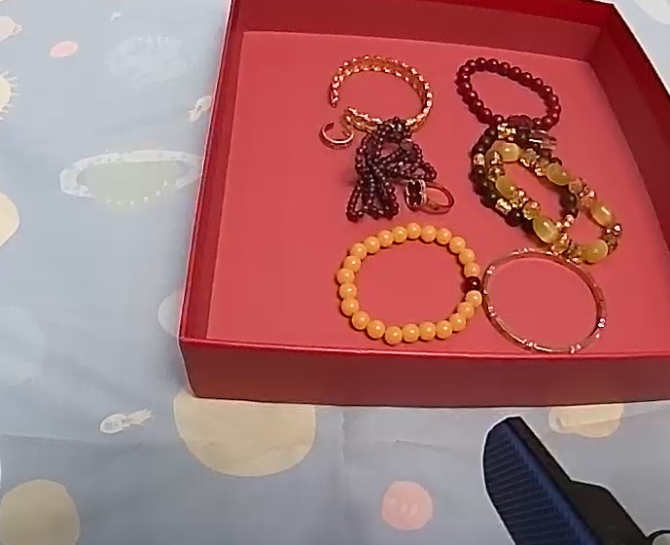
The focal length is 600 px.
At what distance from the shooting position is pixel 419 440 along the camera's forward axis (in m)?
0.23

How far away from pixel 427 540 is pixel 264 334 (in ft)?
0.34

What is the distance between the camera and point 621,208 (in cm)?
30.1

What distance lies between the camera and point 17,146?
0.29 metres

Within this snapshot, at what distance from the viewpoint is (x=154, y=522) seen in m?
0.20

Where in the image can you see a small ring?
[437, 199]

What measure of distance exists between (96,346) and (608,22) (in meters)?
0.35

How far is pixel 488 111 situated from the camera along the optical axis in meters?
0.32

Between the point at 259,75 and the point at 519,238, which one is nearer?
the point at 519,238

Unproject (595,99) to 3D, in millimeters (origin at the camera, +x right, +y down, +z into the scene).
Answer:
(171, -107, 348)

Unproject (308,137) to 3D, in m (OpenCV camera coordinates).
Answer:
(-0.013, -0.070, 0.305)

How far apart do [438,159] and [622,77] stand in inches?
5.65

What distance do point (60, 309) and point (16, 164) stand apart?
0.318 ft

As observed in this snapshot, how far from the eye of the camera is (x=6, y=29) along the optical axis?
1.130ft

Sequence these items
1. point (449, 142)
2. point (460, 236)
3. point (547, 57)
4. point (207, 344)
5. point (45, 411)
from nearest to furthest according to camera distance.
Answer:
1. point (207, 344)
2. point (45, 411)
3. point (460, 236)
4. point (449, 142)
5. point (547, 57)

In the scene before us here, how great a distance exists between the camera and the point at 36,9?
359mm

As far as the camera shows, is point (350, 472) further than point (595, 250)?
No

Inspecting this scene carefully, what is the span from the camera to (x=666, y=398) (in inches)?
9.48
